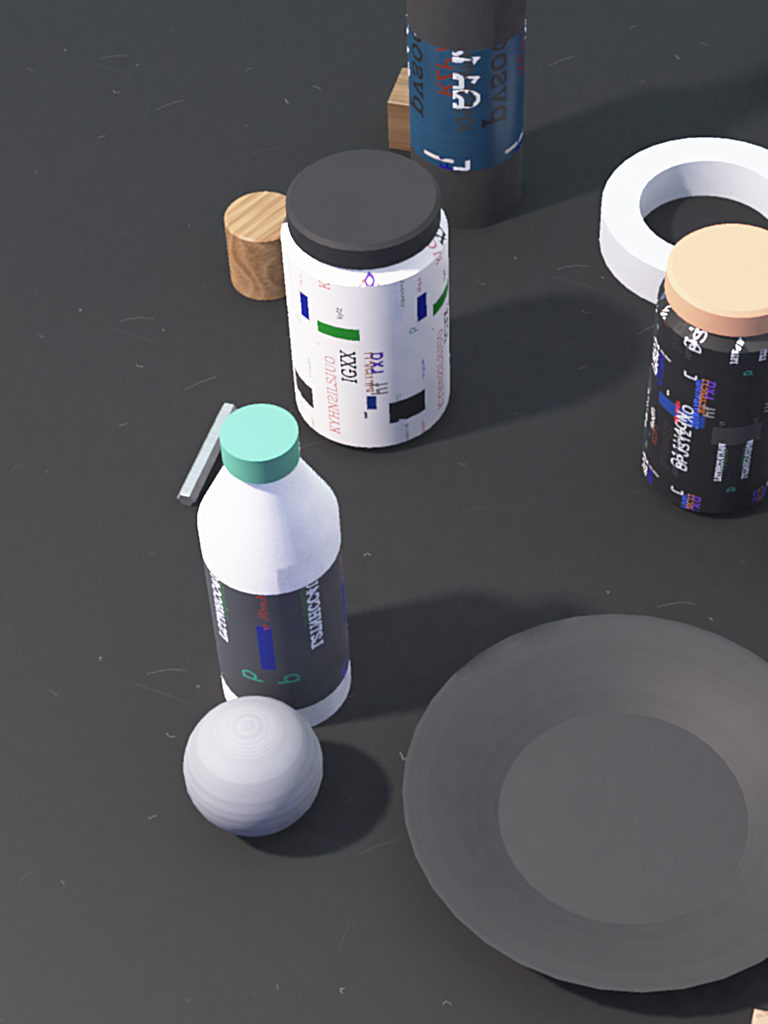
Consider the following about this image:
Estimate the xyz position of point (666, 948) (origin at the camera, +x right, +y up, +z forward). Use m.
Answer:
(0.109, -0.169, 0.773)

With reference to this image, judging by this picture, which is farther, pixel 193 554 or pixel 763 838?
pixel 193 554

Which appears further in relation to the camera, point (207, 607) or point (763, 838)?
point (207, 607)

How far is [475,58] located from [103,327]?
23.4cm

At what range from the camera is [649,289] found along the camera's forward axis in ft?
3.36

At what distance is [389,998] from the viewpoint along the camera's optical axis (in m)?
0.78

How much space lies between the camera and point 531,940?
30.35 inches

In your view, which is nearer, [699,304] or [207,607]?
[699,304]

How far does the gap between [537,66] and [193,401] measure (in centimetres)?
32.5

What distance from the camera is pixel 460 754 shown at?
833 mm

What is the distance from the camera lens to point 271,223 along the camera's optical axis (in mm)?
1017

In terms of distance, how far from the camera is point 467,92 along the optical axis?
1.00 m

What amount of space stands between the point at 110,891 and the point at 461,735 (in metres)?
0.16

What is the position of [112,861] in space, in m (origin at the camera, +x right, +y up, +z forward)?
(-0.111, -0.143, 0.819)

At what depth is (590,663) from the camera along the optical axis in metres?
0.86

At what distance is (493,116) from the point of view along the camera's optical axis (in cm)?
102.0

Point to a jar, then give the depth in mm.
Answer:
(711, 373), 860 mm

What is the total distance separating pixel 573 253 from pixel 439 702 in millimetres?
317
